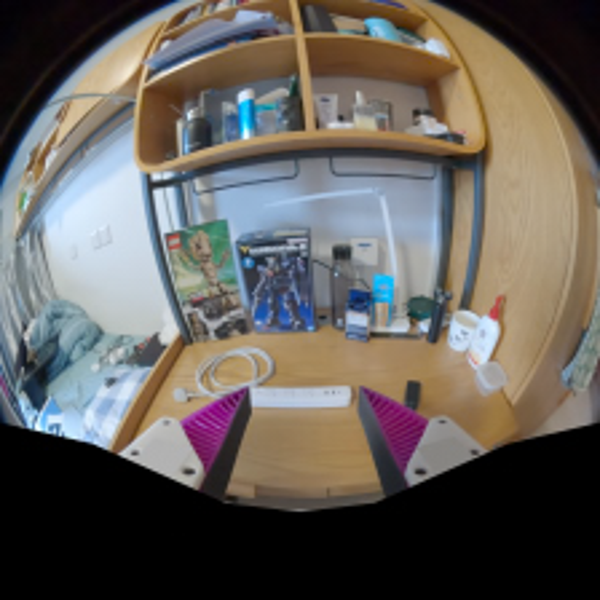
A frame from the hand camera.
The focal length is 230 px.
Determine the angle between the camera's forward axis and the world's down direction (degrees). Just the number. 62
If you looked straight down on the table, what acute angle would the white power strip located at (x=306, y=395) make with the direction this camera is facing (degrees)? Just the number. 83
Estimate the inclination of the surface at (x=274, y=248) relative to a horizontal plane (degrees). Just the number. 88
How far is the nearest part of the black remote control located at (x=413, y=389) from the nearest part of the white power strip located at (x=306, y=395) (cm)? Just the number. 11.8
